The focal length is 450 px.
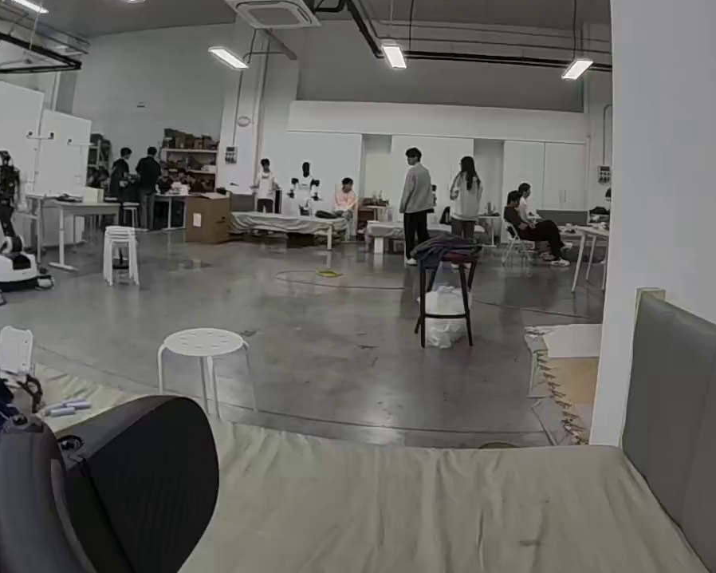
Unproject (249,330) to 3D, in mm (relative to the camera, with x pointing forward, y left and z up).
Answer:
(3453, 820, -352)

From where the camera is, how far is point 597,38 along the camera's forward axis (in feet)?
26.337

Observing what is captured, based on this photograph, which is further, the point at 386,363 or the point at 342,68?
the point at 342,68

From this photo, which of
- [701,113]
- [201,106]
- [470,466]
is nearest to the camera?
[701,113]

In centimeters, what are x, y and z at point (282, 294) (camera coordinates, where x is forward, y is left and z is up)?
(467.5, 76.8, -10.1)

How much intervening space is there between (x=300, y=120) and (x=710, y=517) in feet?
30.204

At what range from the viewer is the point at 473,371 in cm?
276.1

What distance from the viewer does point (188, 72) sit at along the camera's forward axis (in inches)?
363.05

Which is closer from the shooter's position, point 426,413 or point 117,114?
point 426,413

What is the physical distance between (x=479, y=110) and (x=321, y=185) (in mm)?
3455

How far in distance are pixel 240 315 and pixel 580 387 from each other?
267.5 cm

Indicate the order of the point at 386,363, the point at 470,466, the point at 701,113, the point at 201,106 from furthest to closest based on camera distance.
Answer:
the point at 201,106
the point at 386,363
the point at 470,466
the point at 701,113

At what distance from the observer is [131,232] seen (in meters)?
4.364

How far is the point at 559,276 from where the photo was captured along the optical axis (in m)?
5.905

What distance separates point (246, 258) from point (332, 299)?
96.55 inches

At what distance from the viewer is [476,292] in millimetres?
5044

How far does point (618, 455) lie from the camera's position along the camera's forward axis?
90.7cm

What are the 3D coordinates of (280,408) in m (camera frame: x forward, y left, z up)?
(2.281, 0.403, -0.617)

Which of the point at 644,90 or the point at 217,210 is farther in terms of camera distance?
the point at 217,210

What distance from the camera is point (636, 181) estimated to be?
3.468 feet

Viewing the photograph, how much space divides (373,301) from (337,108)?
213.42 inches

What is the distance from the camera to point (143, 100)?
9529mm

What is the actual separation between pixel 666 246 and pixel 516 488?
645 mm
